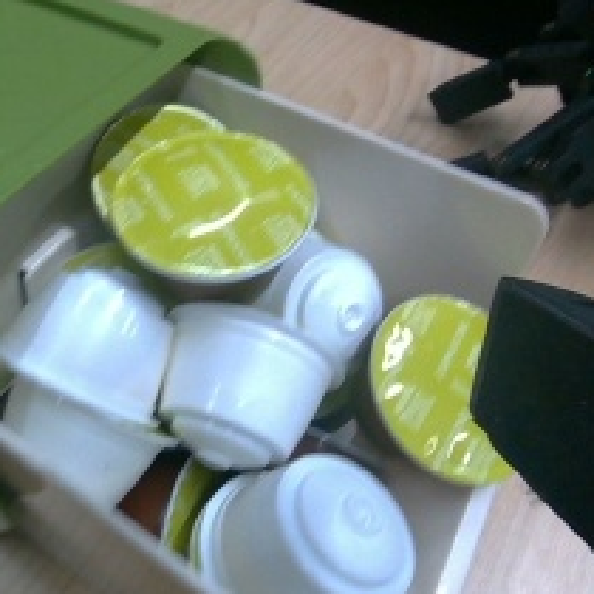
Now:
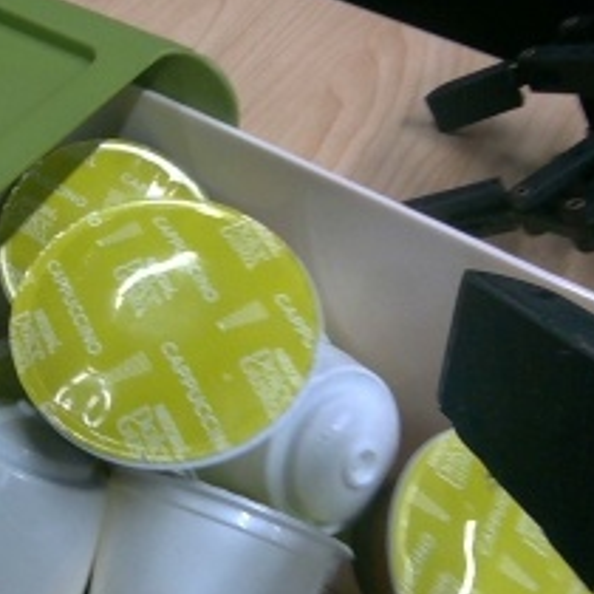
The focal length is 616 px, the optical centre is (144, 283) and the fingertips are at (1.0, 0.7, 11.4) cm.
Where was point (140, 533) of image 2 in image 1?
[197, 348]
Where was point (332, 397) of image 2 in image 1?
[330, 268]
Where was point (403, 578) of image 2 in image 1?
[380, 390]
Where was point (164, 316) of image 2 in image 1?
[212, 197]
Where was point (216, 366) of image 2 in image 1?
[246, 224]
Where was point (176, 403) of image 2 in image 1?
[222, 244]
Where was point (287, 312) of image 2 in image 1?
[294, 194]
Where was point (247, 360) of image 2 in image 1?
[267, 221]
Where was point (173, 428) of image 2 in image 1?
[219, 257]
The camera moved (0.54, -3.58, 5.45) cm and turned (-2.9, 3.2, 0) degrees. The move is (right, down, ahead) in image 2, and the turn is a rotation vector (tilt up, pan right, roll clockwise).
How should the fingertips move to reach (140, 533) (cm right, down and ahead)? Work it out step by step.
Match in image 1: (197, 348)
Lens distortion: small
With the camera's turn undone = (197, 348) rotated by (2.9, -3.2, 0) degrees = (162, 316)
Parallax in y = 316 - 533 = -217 px
Pixels from centre = 316 - 283 = 33 px
Depth = (focal length · move down - pixels from centre · move ahead) / parallax = (616 · (-3.58) - 33 · 5.45) / (-217) = (-2205.28 - 179.85) / (-217) = -2385.13 / (-217) = 11.0 cm
Right of the camera = (x - centre x) · depth / focal length = (140 - 144) · 11.0 / 616 = -0.1 cm
Down from the camera = (y - centre y) · depth / focal length = (533 - 283) · 11.0 / 616 = 4.5 cm
Offset = (right, down, depth) - fingertips = (-0.1, 4.5, 11.0) - (1.0, 0.7, 11.4) = (-1.1, 3.8, -0.4) cm
Is that point where the fingertips would close? no
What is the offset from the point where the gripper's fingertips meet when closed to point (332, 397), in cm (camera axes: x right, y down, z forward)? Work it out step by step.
Match in image 1: (330, 268)
Lens distortion: small
With the camera's turn undone = (330, 268) rotated by (2.9, -3.2, 0) degrees = (293, 237)
Parallax in y = 237 - 397 = -160 px
Pixels from centre = 237 - 283 = -46 px
Depth = (focal length · move down - pixels from centre · move ahead) / parallax = (616 · (-3.58) - (-46) · 5.45) / (-160) = (-2205.28 - (-250.7)) / (-160) = -1954.58 / (-160) = 12.2 cm
Right of the camera = (x - centre x) · depth / focal length = (332 - 144) · 12.2 / 616 = 3.7 cm
Down from the camera = (y - centre y) · depth / focal length = (397 - 283) · 12.2 / 616 = 2.3 cm
Offset = (right, down, depth) - fingertips = (3.7, 2.3, 12.2) - (1.0, 0.7, 11.4) = (2.7, 1.6, 0.8) cm
Is that point where the fingertips would close? maybe
